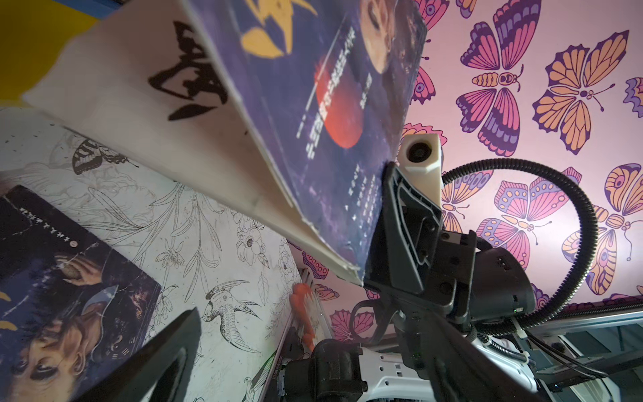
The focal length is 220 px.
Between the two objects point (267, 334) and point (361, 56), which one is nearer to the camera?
point (361, 56)

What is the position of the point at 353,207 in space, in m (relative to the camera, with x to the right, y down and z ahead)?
(0.019, 0.004, 0.095)

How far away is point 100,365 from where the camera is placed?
0.173 metres

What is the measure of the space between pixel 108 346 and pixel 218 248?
0.196m

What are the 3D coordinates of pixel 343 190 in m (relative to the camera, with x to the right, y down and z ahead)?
(0.014, -0.002, 0.088)

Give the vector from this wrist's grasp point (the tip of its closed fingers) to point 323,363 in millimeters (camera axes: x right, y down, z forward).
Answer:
(25, 207, 278)

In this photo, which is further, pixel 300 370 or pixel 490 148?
pixel 490 148

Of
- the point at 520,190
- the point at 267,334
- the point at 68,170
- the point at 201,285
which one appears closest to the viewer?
the point at 68,170

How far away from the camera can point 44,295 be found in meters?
0.157

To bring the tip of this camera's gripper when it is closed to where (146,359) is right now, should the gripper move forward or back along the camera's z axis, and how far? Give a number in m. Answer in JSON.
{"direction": "back", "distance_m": 0.027}

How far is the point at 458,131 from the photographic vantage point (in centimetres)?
54.7

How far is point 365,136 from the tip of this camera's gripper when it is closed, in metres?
0.083

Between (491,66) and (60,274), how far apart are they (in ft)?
2.504

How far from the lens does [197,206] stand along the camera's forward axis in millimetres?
359

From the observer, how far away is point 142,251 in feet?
0.856

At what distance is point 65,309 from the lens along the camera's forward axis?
166 mm

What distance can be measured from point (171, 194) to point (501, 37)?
716 mm

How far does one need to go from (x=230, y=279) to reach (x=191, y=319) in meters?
0.315

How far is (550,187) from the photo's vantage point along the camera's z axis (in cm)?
54.4

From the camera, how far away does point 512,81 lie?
0.506 meters

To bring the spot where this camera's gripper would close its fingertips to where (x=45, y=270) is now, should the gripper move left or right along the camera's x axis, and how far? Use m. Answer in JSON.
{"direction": "left", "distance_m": 0.190}

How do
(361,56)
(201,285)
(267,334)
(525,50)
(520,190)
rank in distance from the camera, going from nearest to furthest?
(361,56)
(201,285)
(267,334)
(525,50)
(520,190)

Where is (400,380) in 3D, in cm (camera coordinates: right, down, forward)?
(14.7, 27.3, 35.6)

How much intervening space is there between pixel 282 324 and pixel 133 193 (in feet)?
1.222

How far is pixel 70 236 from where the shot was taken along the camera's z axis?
0.617 ft

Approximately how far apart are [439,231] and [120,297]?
0.284 metres

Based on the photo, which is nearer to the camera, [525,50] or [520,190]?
[525,50]
